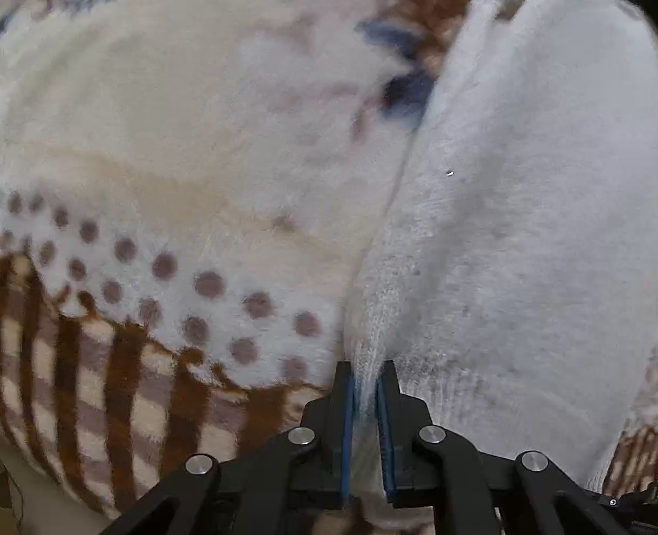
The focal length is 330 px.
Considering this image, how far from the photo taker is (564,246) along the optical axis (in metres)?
0.17

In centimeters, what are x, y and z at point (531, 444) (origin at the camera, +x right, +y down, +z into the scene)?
(12.1, 10.8, 15.1)

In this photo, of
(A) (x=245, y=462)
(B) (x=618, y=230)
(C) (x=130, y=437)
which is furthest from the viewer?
(B) (x=618, y=230)

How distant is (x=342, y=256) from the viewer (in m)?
0.16

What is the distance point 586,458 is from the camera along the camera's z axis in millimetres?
159

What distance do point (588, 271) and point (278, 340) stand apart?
0.20m

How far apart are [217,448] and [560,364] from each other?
0.21 metres

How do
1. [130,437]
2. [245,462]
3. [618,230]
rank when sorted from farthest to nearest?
[618,230] → [130,437] → [245,462]

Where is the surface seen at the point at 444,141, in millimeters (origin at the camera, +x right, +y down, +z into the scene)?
(55, -63, 147)

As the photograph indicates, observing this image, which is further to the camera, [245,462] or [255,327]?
[255,327]

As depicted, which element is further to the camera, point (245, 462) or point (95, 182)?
point (95, 182)

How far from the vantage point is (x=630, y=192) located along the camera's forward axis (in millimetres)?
173

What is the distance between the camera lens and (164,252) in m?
0.15

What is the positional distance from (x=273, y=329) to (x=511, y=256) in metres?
0.14

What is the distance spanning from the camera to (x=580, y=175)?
16.6 centimetres

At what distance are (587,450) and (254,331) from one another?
0.25 meters

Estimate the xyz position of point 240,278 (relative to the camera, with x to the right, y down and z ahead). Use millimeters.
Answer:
(-42, 5, 153)

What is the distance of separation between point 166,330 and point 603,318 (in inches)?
10.96

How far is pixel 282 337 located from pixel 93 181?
136 mm

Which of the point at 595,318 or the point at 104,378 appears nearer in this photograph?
the point at 104,378

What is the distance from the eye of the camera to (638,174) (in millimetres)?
176

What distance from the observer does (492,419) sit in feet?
0.49

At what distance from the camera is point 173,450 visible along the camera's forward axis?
13.7 cm
